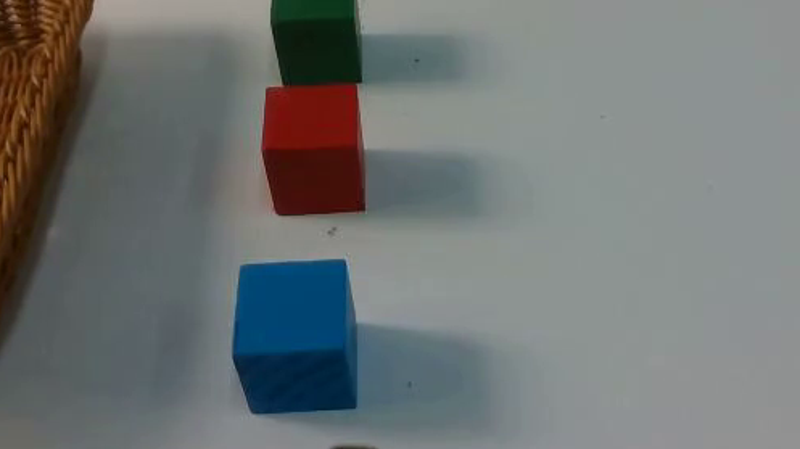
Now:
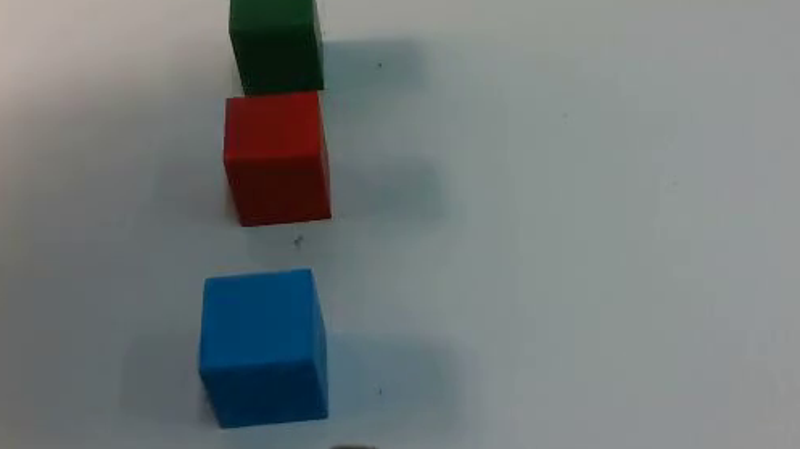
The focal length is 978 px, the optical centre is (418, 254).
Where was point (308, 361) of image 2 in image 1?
[339, 351]
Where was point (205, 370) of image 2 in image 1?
[237, 356]
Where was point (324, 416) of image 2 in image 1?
[353, 406]
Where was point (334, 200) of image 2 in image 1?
[369, 191]
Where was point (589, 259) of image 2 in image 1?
[624, 260]
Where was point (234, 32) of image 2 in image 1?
[274, 23]
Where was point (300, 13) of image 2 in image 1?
[341, 6]
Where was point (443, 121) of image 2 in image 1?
[480, 117]
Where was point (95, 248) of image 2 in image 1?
[132, 232]
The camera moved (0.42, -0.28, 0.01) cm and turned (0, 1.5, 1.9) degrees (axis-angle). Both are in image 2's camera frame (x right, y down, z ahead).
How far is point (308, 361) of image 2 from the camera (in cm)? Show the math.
Match in image 1: (339, 351)
Lens distortion: small
Corrected for the turn = (339, 351) rotated by (0, -1.5, -1.9) degrees = (316, 354)
Shift in x = 316 - 308 = 8 px, too small to triangulate
Estimated depth ≈ 41.1 cm
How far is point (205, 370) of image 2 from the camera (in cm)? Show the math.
Match in image 1: (237, 356)
Lens distortion: small
Corrected for the turn = (237, 356) rotated by (0, -1.5, -1.9) degrees = (214, 363)
Shift in x = 214 - 205 = 9 px, too small to triangulate
Estimated depth ≈ 40.9 cm
